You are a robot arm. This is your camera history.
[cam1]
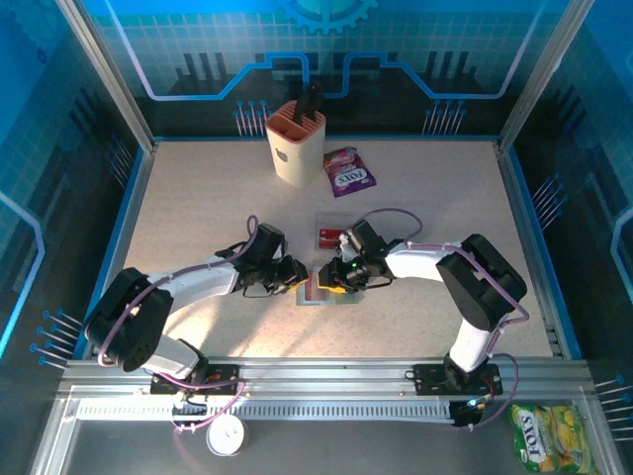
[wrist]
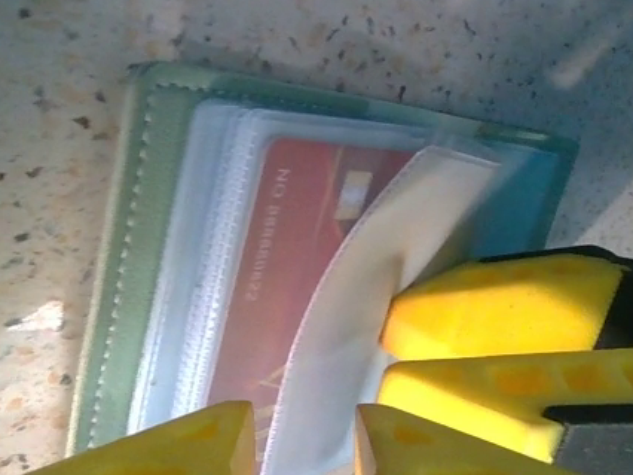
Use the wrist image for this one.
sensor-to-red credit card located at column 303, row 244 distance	11.7 centimeters
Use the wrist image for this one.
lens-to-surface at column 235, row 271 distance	10.9 centimeters
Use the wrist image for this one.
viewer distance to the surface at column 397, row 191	13.3 centimeters
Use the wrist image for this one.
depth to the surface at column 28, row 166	9.0 centimeters
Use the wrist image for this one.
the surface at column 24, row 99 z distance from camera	8.6 centimeters
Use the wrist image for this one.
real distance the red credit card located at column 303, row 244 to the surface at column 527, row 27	9.7 centimeters
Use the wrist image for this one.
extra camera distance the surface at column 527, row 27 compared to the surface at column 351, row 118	4.2 centimeters
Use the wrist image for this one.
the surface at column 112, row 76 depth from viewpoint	9.3 centimeters
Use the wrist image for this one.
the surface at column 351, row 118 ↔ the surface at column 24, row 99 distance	6.2 centimeters
